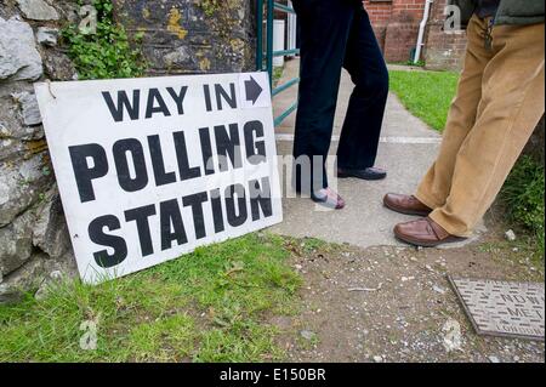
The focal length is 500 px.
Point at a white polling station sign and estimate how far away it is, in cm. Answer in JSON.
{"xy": [159, 165], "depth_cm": 173.3}
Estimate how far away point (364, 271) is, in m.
1.723
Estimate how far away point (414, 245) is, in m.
1.849
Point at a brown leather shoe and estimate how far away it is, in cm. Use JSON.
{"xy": [424, 233], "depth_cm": 183.2}
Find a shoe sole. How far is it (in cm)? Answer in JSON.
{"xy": [427, 244], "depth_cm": 182.8}
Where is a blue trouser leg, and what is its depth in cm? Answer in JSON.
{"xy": [363, 96], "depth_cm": 216.3}
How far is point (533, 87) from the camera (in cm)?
157.8
